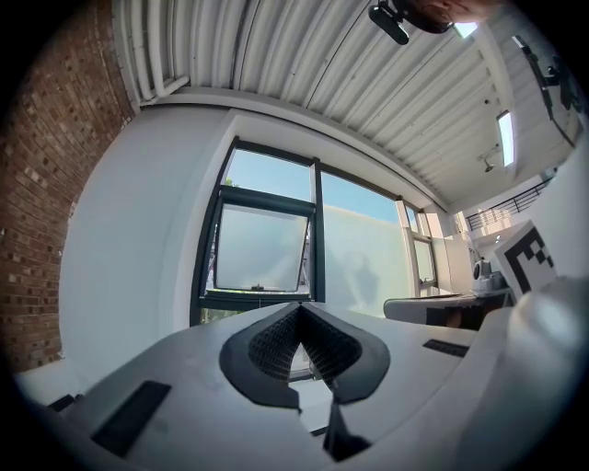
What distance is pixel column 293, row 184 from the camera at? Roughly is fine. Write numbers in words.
One hundred forty-four centimetres
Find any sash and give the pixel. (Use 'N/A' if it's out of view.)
column 260, row 248
